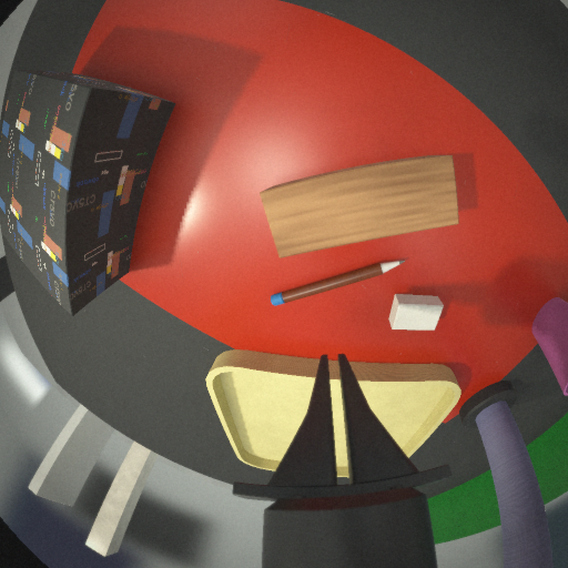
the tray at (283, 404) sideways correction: 4 cm to the left.
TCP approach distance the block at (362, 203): 4 cm.
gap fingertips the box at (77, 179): 18 cm.
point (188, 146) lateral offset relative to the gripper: 10 cm to the left.
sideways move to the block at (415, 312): 7 cm to the right.
